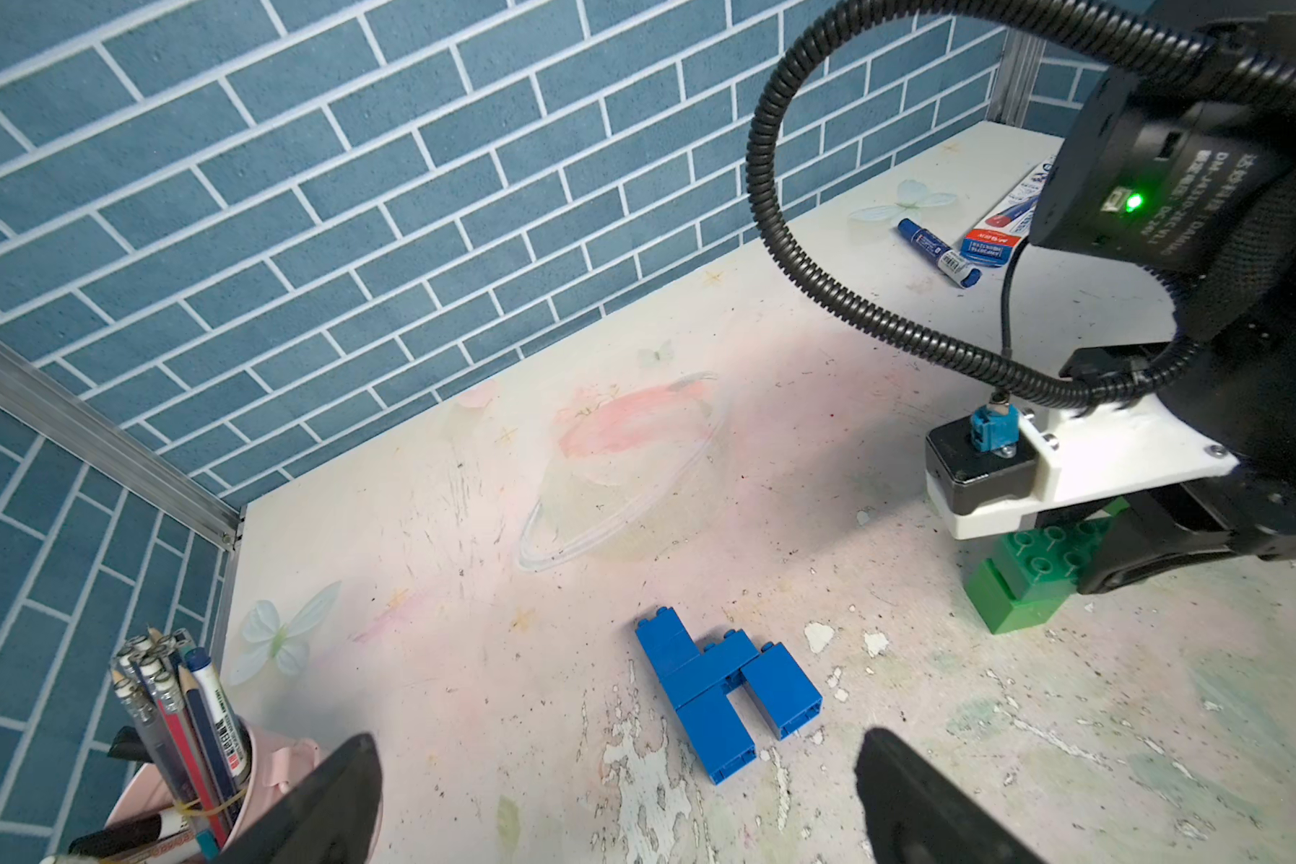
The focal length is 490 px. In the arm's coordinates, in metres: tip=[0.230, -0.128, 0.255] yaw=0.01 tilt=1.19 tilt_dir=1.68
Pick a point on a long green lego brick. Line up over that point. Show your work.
Long green lego brick: pixel (1006, 616)
Going straight down, the gripper lands at: (720, 851)
Error right in the image ~ 0.184 m
Error up in the image ~ 0.099 m
Image right, in the arm's axes = (cos(yaw), sin(yaw)) = (cos(0.01), sin(0.01)) = (1.000, 0.010)
Image up, in the arm's axes = (-sin(yaw), cos(yaw)) = (-0.010, 1.000)
Move = error right * image right + error up * image up = 0.184 * (1.000, 0.010) + 0.099 * (-0.010, 1.000) = (0.183, 0.101) m
Goal = tip + move = (0.230, -0.128) + (0.183, 0.101) = (0.413, -0.027) m
Length of the move = sqrt(0.183**2 + 0.101**2) = 0.209 m
Lined up before moving (within 0.02 m)? 0.209 >= 0.02, so no
